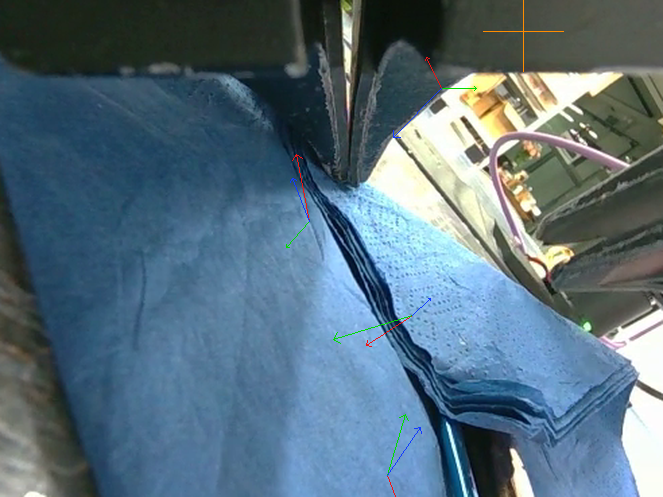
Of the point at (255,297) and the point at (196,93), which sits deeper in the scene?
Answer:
point at (196,93)
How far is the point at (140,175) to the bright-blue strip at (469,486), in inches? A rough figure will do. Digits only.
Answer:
3
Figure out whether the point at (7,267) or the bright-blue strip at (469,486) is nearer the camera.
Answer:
point at (7,267)
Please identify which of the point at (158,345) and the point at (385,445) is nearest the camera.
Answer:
point at (158,345)
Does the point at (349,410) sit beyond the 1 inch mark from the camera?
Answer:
yes
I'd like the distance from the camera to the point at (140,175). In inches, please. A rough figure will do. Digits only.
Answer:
3
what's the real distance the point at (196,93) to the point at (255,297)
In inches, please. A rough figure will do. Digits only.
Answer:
2
